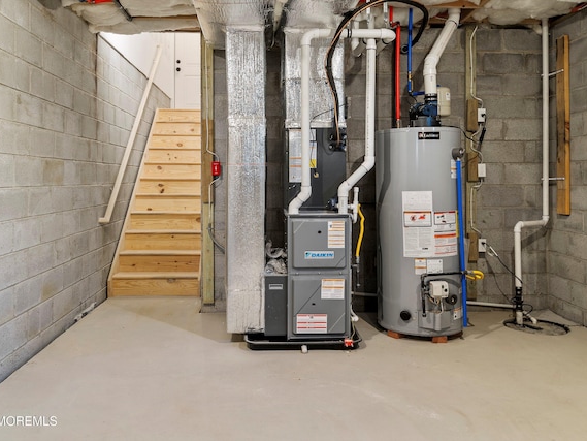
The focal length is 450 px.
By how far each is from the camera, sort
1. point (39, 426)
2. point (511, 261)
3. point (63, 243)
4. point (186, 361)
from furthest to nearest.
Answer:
1. point (511, 261)
2. point (63, 243)
3. point (186, 361)
4. point (39, 426)

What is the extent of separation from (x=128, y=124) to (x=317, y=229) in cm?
276

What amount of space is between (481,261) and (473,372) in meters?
1.35

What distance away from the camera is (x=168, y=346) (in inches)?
108

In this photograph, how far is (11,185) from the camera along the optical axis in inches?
93.5

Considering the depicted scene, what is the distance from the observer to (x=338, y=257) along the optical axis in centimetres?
272

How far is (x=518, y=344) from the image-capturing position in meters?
2.84

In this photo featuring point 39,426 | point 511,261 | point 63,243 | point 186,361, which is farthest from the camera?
point 511,261

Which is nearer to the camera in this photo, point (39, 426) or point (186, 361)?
point (39, 426)

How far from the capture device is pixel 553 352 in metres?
2.69

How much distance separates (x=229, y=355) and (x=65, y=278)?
133 centimetres

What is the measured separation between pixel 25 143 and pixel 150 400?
1.61 metres

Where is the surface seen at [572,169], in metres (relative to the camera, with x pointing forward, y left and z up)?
(3.28, -2.02, 0.37)

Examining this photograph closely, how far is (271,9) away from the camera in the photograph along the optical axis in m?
2.60

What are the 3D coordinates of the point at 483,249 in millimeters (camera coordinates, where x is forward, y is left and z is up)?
(3507, -1478, -225)

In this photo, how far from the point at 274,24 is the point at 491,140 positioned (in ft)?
6.26

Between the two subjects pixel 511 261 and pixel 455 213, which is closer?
pixel 455 213

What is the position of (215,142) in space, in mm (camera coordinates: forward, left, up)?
(3479, 615, 614)

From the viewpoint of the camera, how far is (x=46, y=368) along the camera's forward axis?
241cm

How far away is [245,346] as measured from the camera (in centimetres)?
278

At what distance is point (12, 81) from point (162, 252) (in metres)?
2.03

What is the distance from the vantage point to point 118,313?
3.42 meters

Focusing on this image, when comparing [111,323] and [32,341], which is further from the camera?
[111,323]
